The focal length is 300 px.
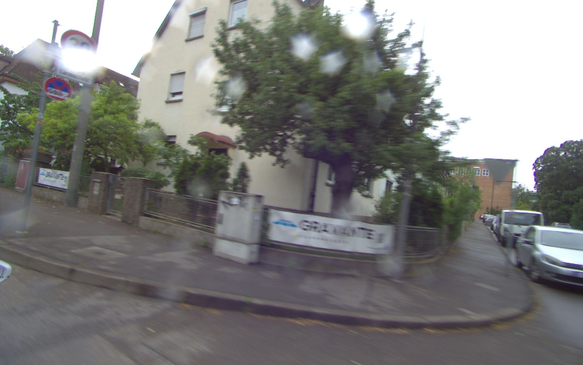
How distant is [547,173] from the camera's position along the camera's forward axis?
56.2 m

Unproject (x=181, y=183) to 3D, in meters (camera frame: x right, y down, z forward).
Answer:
(-2.60, -0.16, 6.96)

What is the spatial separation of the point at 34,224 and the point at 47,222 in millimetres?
297

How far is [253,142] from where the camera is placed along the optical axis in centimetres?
615

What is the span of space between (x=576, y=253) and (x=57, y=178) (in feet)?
51.5

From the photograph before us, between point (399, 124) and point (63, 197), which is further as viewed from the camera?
point (63, 197)

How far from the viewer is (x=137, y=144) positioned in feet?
40.6

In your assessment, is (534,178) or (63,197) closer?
(63,197)

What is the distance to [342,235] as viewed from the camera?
5.47m

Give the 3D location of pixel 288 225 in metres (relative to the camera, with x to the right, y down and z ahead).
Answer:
(-0.07, 0.63, 5.58)

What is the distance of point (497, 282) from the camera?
22.5ft

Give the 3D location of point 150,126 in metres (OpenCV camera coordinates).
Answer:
(-6.37, -2.74, 13.43)

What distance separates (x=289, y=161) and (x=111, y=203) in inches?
213

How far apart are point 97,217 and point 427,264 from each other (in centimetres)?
828

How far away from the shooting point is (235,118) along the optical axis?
21.1 ft

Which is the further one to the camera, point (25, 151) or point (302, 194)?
point (25, 151)

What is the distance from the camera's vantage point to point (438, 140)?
22.2 feet

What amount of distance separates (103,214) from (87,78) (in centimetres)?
419

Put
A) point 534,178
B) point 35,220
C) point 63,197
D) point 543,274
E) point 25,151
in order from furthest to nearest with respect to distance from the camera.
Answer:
point 534,178
point 25,151
point 63,197
point 543,274
point 35,220

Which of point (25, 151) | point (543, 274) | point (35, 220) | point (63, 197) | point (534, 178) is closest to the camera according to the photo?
point (35, 220)

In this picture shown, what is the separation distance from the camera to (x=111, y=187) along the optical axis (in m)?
8.61

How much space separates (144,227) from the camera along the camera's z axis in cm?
738

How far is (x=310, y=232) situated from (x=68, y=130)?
822 centimetres
